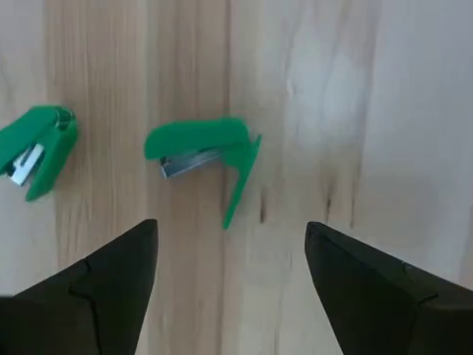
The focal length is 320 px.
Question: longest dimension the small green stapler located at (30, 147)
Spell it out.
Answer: four centimetres

